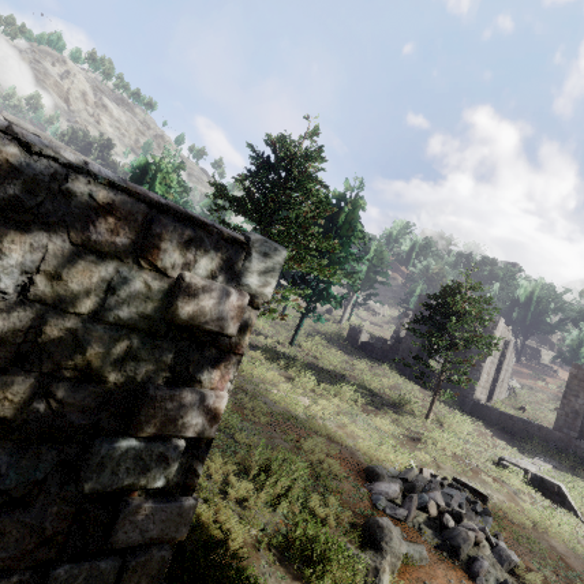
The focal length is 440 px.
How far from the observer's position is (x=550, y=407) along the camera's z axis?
3864 centimetres

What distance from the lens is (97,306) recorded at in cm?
287

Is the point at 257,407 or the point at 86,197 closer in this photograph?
the point at 86,197

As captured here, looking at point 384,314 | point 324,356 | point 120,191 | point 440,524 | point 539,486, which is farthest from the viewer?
point 384,314

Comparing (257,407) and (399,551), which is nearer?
(399,551)

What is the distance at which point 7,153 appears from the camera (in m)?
2.38

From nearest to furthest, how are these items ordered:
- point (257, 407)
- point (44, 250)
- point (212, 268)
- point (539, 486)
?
point (44, 250) < point (212, 268) < point (257, 407) < point (539, 486)

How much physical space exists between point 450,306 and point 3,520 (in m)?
19.8

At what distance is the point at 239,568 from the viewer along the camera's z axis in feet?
20.4

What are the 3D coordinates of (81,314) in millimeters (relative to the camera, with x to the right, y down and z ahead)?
(-1335, 143, 2810)

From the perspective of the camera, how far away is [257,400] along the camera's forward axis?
1430 centimetres

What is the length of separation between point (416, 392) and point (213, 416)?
25.0m

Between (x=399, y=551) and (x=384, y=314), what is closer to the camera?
(x=399, y=551)

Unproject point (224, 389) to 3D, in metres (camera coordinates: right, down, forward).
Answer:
(-0.57, 0.82, 3.71)

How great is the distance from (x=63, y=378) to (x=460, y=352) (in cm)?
3092

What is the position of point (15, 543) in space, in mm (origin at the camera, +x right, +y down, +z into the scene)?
(-1742, 1590, 2829)

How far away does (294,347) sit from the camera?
28.2 m

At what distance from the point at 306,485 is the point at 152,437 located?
7.19 metres

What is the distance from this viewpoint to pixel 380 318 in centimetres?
6531

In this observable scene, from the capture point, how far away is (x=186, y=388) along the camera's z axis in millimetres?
3429

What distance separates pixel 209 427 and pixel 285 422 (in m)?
10.6

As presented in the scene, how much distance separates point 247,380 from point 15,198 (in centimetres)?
1515

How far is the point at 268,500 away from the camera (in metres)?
8.80
